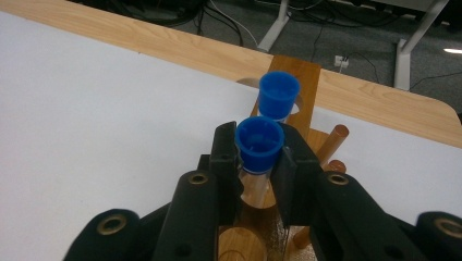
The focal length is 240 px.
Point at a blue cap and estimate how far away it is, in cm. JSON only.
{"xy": [279, 85], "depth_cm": 8.0}
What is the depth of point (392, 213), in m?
0.19
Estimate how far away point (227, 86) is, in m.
0.28
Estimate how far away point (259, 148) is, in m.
0.10
